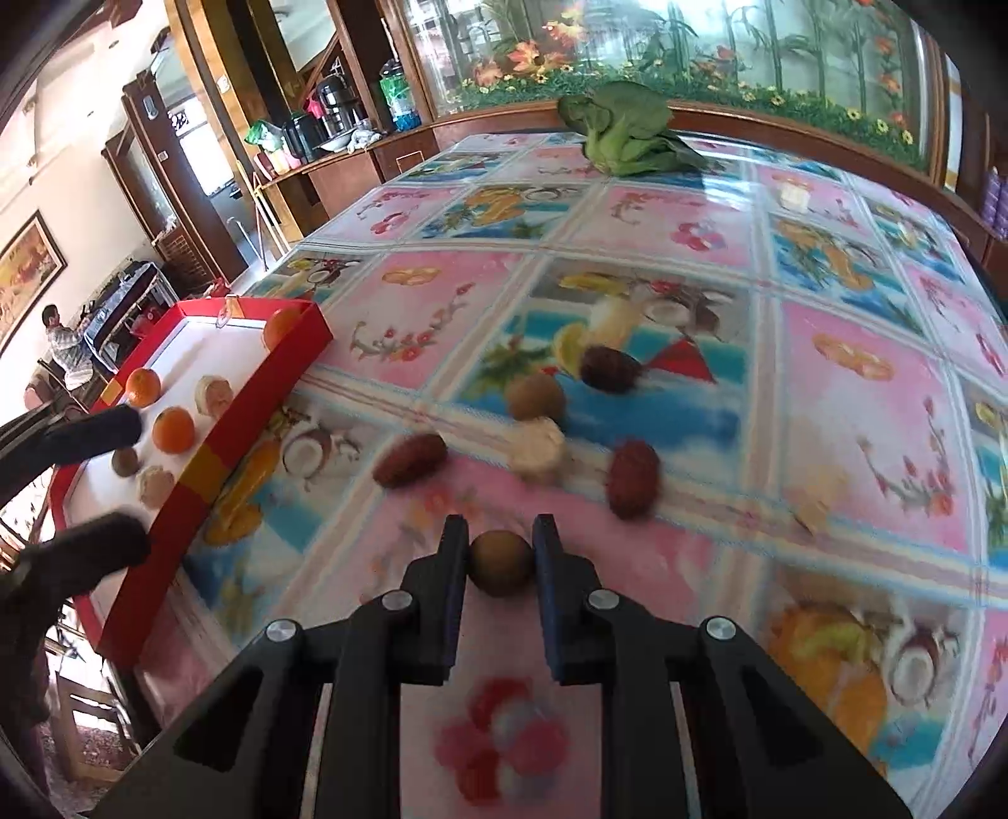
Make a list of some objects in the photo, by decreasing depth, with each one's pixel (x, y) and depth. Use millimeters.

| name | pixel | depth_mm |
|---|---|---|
| green leafy vegetable | [624, 124] | 270 |
| small orange fruit | [283, 320] | 209 |
| beige dried food piece | [213, 395] | 195 |
| small orange fruit | [173, 429] | 178 |
| beige dried food piece | [537, 453] | 133 |
| beige dried food piece | [813, 504] | 107 |

